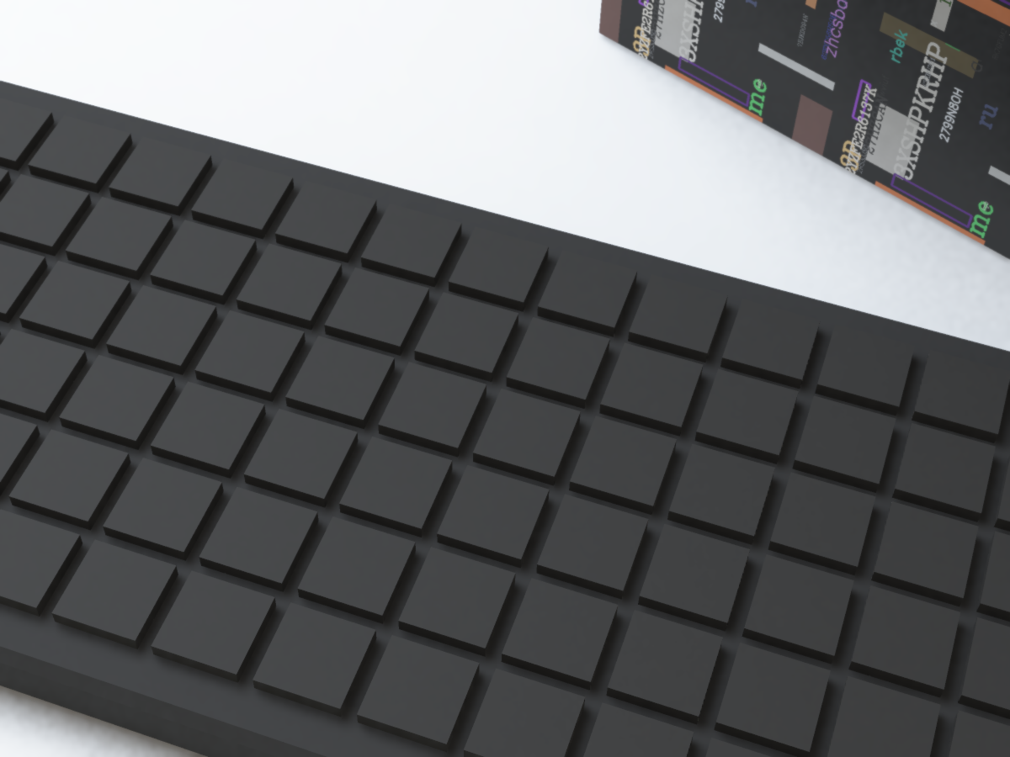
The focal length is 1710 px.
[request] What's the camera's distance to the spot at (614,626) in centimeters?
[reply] 30.1
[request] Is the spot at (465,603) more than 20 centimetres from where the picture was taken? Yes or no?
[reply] yes
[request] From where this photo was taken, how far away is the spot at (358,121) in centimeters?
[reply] 39.7
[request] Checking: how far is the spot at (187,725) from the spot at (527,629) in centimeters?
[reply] 6.0
